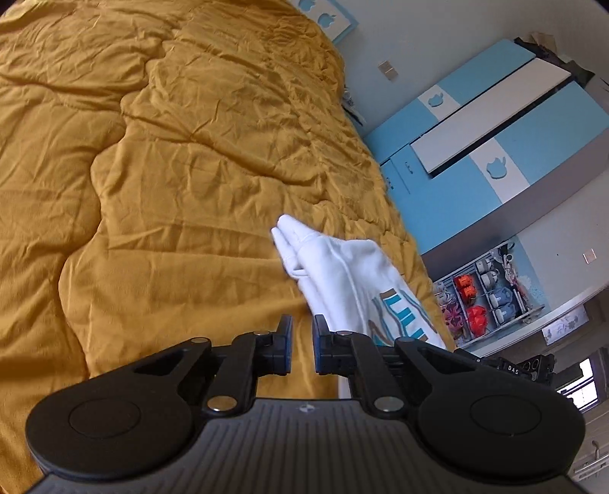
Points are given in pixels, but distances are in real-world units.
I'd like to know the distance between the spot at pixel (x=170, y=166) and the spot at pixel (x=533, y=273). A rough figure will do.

About 2109 mm

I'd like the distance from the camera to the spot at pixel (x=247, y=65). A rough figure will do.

About 526 mm

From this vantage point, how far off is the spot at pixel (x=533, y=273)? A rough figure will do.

About 1490 mm

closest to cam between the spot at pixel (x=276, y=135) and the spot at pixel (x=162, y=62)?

The spot at pixel (x=162, y=62)

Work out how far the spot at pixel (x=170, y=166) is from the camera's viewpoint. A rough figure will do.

About 234 mm

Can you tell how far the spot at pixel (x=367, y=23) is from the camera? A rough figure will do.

About 1397 mm

